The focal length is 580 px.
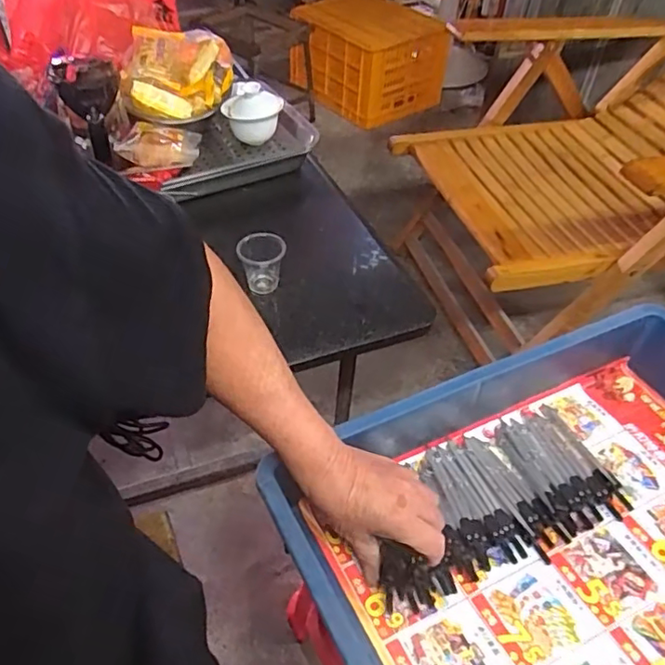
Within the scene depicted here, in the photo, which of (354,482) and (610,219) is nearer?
(354,482)

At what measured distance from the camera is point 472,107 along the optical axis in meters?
1.949

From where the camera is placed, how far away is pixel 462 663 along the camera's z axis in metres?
0.427

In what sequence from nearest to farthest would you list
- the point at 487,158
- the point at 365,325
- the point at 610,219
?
the point at 365,325, the point at 610,219, the point at 487,158

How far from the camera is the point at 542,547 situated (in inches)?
19.21

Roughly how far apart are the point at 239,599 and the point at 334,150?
4.780 ft

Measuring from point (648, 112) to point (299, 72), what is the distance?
3.379 feet

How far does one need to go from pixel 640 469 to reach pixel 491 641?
0.217 m

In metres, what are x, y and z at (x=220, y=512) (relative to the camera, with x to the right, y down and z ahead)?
(-0.198, 0.316, 0.984)

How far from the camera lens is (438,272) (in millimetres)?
1431

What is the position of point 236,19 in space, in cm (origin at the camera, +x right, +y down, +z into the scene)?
(-31.8, -101.4, 186.0)

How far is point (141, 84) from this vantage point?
2.403 ft

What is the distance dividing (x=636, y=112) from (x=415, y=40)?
2.665ft

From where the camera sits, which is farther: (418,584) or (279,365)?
(418,584)

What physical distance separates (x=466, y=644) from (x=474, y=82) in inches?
77.80

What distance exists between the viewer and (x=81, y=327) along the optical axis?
206mm

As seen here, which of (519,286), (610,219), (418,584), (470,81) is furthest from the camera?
(470,81)

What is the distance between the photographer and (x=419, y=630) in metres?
0.440

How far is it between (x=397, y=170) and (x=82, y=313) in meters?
1.641

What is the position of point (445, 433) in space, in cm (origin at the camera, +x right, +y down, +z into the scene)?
(10.2, 9.5, 55.3)

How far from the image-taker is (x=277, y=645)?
84.8 centimetres

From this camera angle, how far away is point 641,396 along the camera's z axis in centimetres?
60.3

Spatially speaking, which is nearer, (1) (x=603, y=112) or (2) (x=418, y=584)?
(2) (x=418, y=584)
